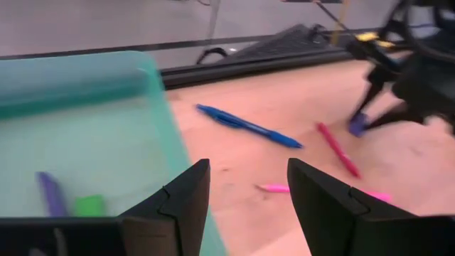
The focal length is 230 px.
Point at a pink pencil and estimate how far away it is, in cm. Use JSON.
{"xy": [323, 129], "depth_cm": 31.8}
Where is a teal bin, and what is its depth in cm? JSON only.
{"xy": [89, 131], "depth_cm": 23.6}
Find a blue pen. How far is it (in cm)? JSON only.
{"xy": [223, 117], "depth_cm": 28.1}
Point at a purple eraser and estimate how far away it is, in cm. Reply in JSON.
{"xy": [51, 191], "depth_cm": 19.1}
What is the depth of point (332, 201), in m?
0.07
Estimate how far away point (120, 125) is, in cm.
24.9
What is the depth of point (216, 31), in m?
1.93
